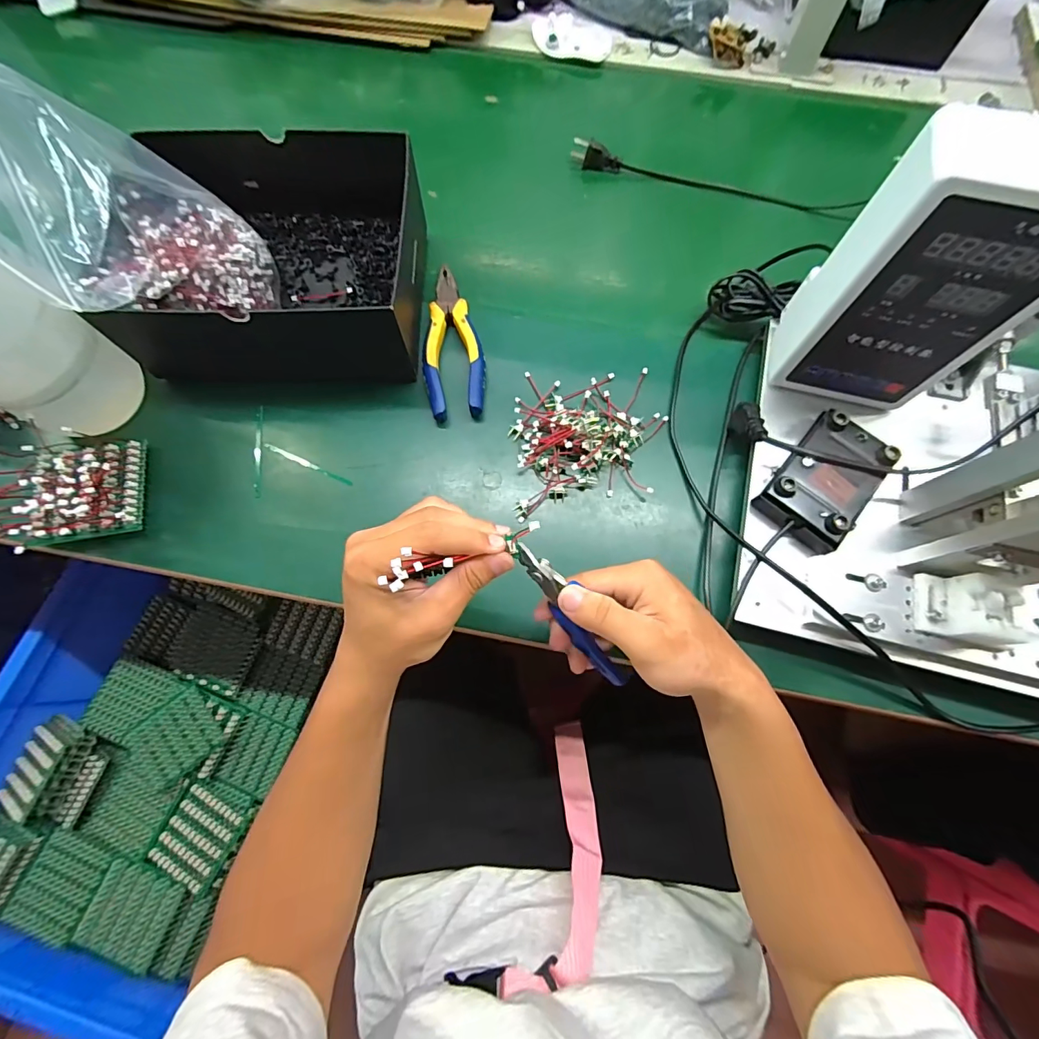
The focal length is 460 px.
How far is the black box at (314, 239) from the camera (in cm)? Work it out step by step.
Opposite edges: (84, 315), (422, 312)
Real size across the line of sight ≈ 29.8 cm
Size in the image = √((422 - 84)² + (315 - 312)²) = 338 px
Distance = focal length × real size / size in the image = 460 × 29.8 / 338 = 40.6 cm
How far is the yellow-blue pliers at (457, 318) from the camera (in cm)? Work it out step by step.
Opposite edges: (451, 273), (472, 418)
Real size across the line of sight ≈ 13.4 cm
Size in the image = √((472 - 451)² + (418 - 273)²) = 147 px
Distance = focal length × real size / size in the image = 460 × 13.4 / 147 = 41.9 cm
